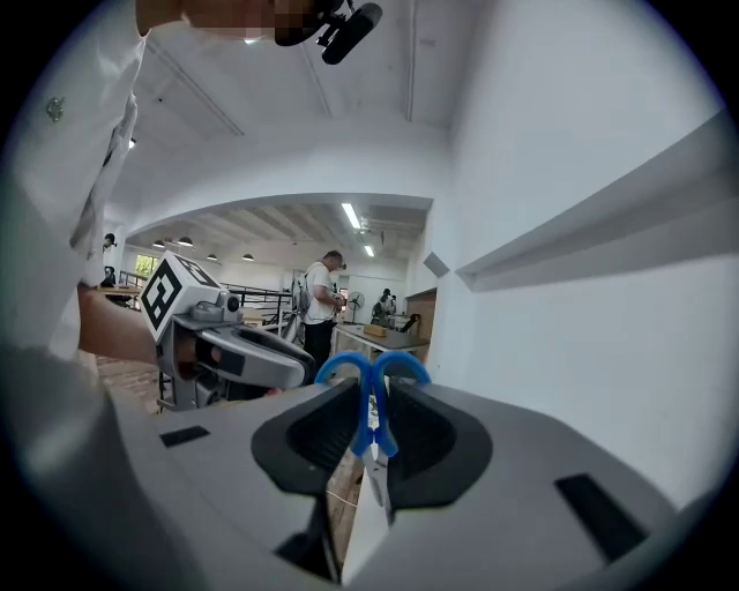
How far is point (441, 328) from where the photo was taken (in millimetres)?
1302

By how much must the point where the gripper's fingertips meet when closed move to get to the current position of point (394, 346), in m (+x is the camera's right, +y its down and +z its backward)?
(0.224, 0.496, -1.649)

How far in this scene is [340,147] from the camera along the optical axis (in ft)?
4.82

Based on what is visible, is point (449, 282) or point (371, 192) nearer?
point (449, 282)

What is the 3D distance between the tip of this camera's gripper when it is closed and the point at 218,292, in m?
0.18

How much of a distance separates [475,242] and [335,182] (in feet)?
4.37

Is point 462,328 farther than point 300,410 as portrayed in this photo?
Yes

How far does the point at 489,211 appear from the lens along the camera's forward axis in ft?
2.35

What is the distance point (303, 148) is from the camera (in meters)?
1.52

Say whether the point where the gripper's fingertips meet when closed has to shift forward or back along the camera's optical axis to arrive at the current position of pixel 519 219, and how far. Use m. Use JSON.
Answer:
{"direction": "forward", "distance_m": 0.386}

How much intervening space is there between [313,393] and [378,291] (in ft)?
17.79

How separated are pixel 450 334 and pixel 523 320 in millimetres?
618

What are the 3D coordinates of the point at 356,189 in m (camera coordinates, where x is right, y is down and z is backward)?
(-0.155, -0.942, -1.437)

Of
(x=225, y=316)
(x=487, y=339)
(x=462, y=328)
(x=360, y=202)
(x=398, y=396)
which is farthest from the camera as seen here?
(x=360, y=202)

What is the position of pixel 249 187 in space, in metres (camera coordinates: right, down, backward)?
(-1.434, -1.239, -1.594)

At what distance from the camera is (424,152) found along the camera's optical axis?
137.2 centimetres

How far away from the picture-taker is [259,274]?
5511 millimetres

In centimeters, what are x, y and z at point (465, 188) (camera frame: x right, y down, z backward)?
(63.9, -72.8, -101.6)

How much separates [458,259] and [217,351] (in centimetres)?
131.7

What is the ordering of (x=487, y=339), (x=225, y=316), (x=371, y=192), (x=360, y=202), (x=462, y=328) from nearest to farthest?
(x=225, y=316) → (x=487, y=339) → (x=462, y=328) → (x=371, y=192) → (x=360, y=202)

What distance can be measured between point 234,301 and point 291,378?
121 millimetres

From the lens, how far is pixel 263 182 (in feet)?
5.15

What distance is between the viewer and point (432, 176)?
1361 millimetres

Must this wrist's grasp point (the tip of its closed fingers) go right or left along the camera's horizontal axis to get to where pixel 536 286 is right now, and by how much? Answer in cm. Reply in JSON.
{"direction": "right", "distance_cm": 66.4}

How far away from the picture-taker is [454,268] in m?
1.23

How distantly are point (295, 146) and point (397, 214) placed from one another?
2.05 metres
